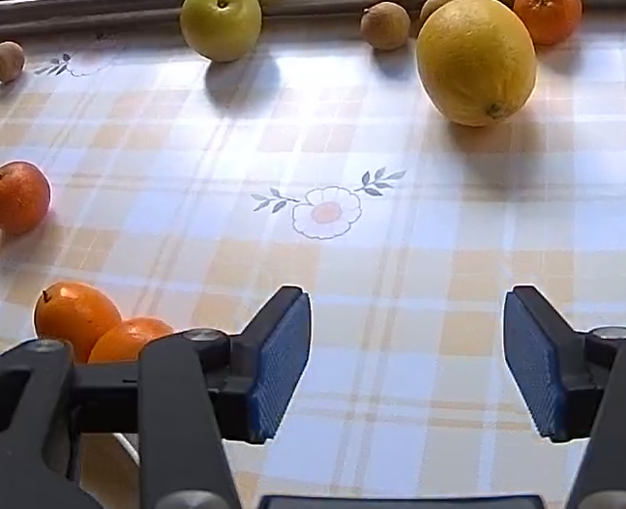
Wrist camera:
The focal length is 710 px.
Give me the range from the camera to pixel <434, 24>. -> about 310mm
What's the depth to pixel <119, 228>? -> about 348mm
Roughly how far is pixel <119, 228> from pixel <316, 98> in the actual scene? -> about 122mm
